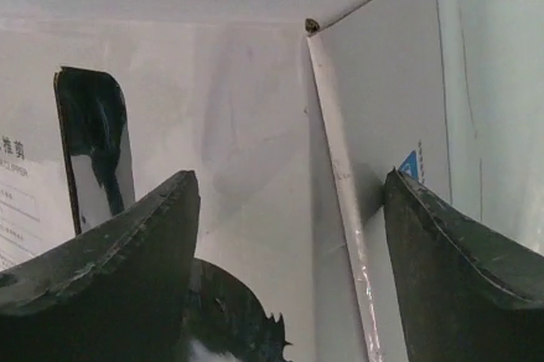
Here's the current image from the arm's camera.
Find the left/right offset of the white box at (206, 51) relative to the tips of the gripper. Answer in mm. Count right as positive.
-22
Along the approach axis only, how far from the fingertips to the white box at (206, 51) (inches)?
0.8
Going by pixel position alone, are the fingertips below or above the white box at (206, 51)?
below
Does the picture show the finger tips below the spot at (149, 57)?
yes
